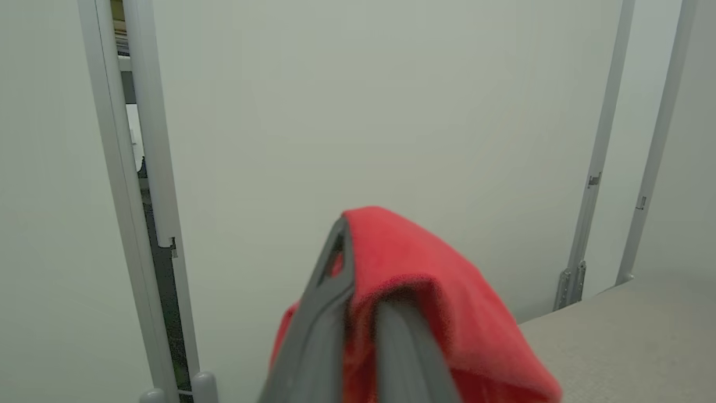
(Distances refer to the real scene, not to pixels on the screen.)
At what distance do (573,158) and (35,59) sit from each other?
3.533 ft

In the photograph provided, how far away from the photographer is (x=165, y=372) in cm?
62.2

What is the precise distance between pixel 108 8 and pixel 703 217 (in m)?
1.155

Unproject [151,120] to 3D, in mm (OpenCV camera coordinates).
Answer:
(-274, -107, 505)

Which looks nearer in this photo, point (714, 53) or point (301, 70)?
point (301, 70)

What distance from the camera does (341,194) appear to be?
0.672m

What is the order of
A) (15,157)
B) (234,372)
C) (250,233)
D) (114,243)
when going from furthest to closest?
(234,372) > (250,233) > (114,243) > (15,157)

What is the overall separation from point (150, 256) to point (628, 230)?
43.01 inches

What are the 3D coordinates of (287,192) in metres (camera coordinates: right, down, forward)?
(-0.116, -0.015, 0.624)

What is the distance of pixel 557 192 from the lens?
0.988 m

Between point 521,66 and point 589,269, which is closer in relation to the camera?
point 521,66

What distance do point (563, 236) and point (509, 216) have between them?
26.9 centimetres

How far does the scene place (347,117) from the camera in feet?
2.074

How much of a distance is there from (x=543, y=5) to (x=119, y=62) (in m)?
0.761

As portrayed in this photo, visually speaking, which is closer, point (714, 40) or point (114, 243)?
point (114, 243)

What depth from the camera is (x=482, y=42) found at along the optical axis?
0.714 m

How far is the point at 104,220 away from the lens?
1.680ft

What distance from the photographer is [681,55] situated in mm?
811

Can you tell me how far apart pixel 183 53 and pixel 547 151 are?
80.8 centimetres

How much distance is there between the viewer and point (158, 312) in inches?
23.12

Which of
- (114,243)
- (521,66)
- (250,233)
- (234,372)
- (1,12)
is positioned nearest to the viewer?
(1,12)

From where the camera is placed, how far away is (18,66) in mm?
423

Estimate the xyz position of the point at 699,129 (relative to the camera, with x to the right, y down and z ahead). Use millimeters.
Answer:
(745, -158, 796)
